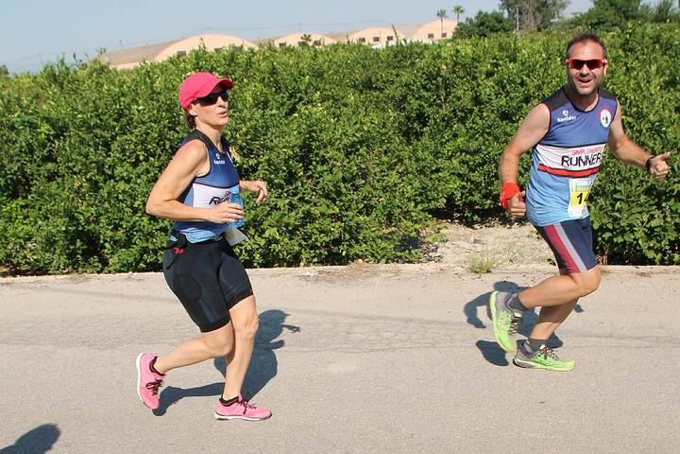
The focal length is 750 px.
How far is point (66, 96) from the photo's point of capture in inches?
301

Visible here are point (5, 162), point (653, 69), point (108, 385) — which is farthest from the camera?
point (653, 69)

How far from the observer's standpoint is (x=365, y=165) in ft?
22.3

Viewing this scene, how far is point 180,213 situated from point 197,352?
0.82 metres

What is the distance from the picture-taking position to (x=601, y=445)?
3.65 metres

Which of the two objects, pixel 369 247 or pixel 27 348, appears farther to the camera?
pixel 369 247

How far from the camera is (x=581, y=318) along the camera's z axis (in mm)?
5352

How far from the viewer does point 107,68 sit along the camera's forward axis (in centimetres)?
1160

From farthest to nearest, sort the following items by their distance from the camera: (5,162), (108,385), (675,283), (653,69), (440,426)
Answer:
1. (653,69)
2. (5,162)
3. (675,283)
4. (108,385)
5. (440,426)

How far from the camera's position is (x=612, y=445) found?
12.0 ft

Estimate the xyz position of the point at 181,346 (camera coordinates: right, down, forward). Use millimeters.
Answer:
(-860, 650, 4066)

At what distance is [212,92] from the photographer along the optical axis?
373cm

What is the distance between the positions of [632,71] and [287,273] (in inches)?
211

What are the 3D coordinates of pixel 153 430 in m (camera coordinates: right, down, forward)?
(-1.01, 1.11, 4.07)

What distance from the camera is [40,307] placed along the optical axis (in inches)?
243

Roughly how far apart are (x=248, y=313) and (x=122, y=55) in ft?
252

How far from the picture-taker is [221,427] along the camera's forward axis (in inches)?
160

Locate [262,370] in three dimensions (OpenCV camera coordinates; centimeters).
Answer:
(-50, 92, 480)

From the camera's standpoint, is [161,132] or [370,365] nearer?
[370,365]

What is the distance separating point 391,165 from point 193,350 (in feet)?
11.8

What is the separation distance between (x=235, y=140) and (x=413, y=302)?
2.18 metres

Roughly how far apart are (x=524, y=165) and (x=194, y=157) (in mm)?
5257

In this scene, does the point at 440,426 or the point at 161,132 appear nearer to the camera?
the point at 440,426
